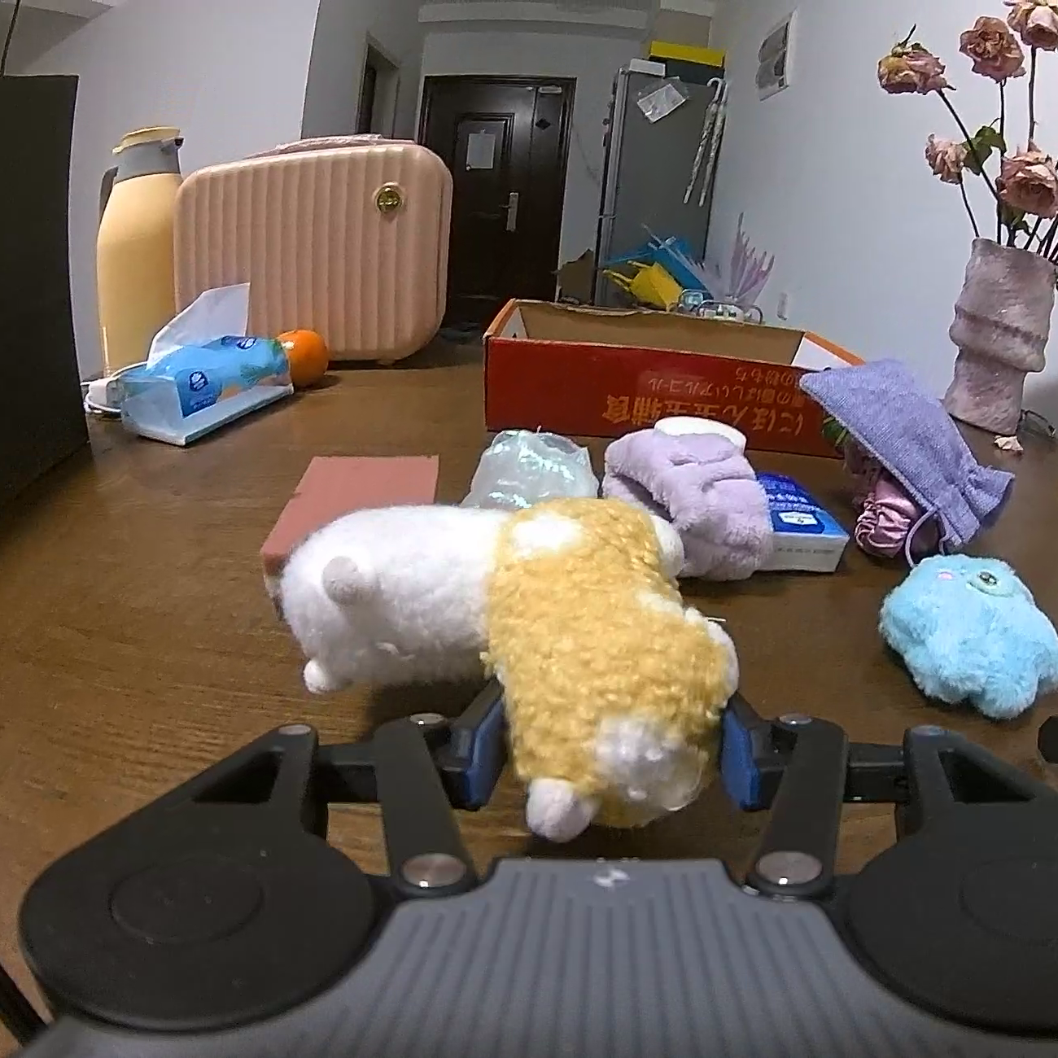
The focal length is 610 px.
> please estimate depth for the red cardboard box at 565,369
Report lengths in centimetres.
42.1cm.
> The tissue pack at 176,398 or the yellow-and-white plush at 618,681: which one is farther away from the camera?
The tissue pack.
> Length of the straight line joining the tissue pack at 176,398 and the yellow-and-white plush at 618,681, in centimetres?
42.6cm.
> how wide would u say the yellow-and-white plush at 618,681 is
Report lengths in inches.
2.0in.
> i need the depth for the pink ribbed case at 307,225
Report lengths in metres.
0.495m.
